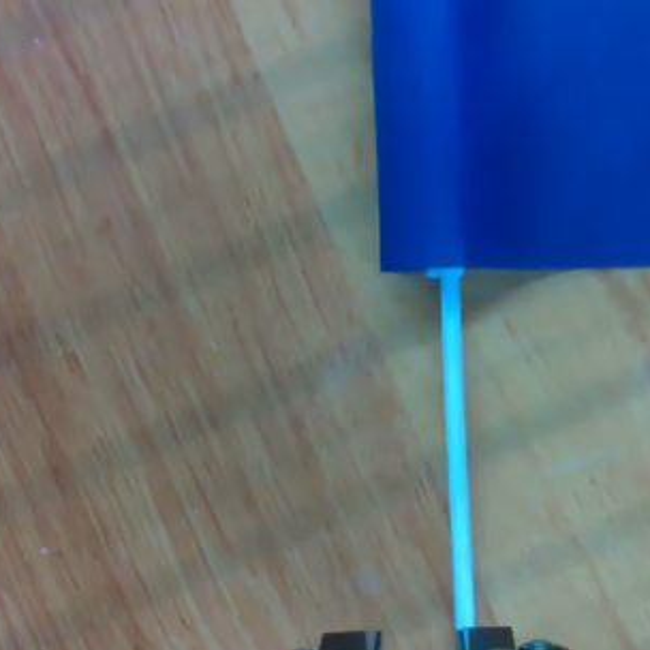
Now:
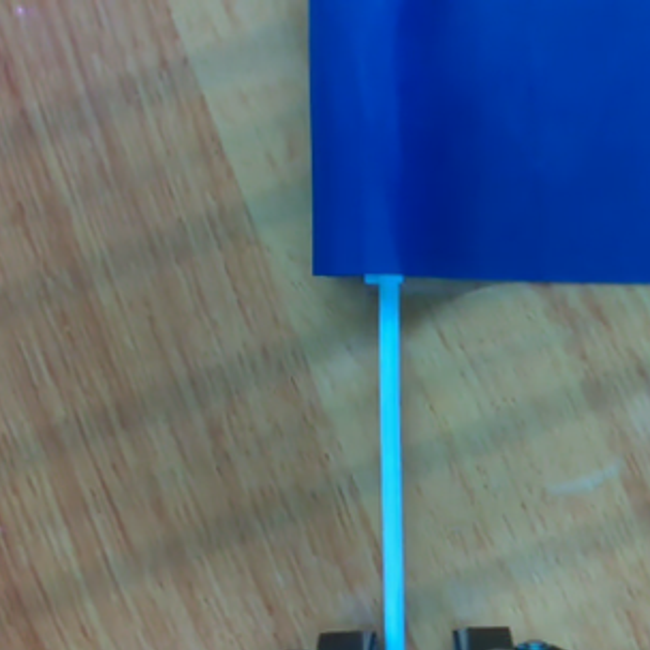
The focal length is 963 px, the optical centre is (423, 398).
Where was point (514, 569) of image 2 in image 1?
[587, 543]
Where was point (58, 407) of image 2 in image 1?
[150, 409]
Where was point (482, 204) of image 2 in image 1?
[542, 197]
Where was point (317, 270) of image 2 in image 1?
[384, 266]
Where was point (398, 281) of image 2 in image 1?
[460, 273]
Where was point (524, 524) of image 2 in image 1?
[595, 500]
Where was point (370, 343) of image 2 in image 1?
[436, 334]
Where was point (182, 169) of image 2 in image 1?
[257, 179]
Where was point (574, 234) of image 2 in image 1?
[630, 221]
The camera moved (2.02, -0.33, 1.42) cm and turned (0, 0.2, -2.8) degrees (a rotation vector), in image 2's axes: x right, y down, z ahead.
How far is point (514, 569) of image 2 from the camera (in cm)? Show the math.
In image 1: (587, 543)
Lens distortion: small
Corrected for the turn = (587, 543) rotated by (0, -0.2, 2.8) degrees = (576, 551)
Shift in x = 576 − 514 = 62 px
Pixels from centre = 576 − 423 = 153 px
Depth = (focal length × move right − pixels from centre × move ahead) ÷ shift = (963 × 2.02 − 153 × 1.42) ÷ 62 = (1945.26 − 217.26) ÷ 62 = 1728 ÷ 62 = 27.9 cm
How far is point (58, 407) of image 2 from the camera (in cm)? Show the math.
In image 1: (150, 409)
Lens distortion: small
Corrected for the turn = (150, 409) rotated by (0, -0.2, 2.8) degrees = (146, 396)
Shift in x = 146 − 58 = 88 px
Pixels from centre = 146 − 423 = -277 px
Depth = (focal length × move right − pixels from centre × move ahead) ÷ shift = (963 × 2.02 − (-277) × 1.42) ÷ 88 = (1945.26 − (-393.34)) ÷ 88 = 2338.6 ÷ 88 = 26.6 cm
